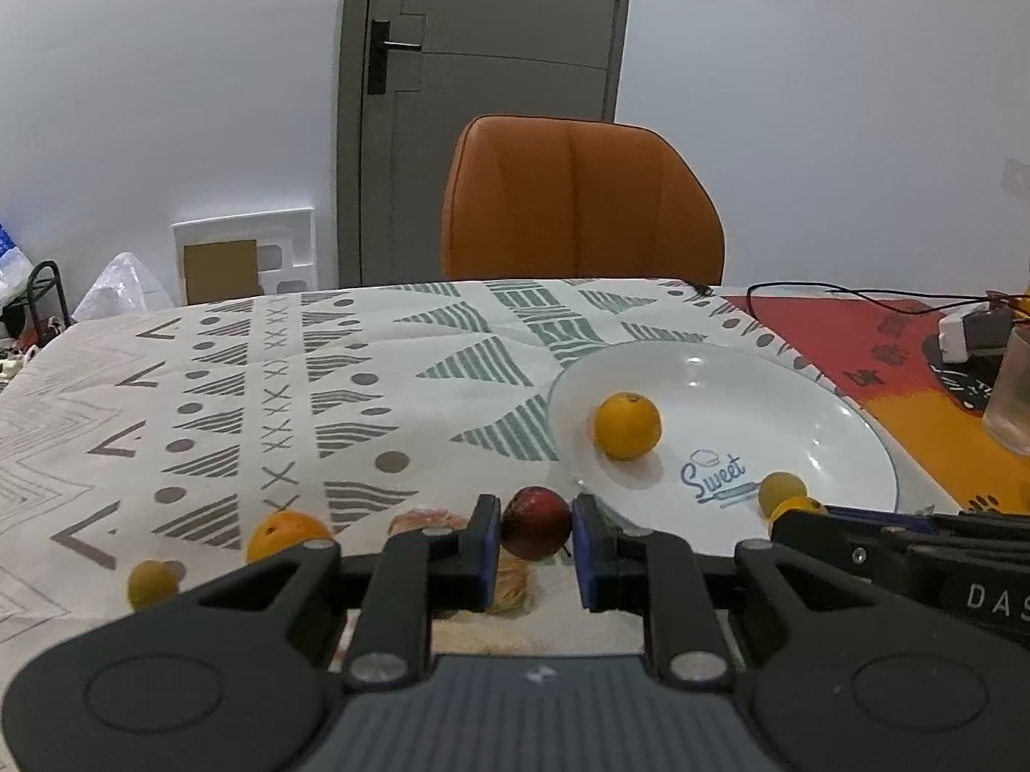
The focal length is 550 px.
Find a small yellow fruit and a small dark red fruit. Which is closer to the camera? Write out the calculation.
Small yellow fruit: at (627, 426), depth: about 29.4 cm
Small dark red fruit: at (538, 522), depth: about 13.4 cm
Depths: 13.4 < 29.4
Closer: small dark red fruit
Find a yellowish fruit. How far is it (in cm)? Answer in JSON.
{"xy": [155, 578], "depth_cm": 17.7}
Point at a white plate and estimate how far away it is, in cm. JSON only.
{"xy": [742, 416], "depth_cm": 34.8}
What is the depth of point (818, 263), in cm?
100.2
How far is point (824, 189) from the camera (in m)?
0.948
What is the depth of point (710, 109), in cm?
123.1
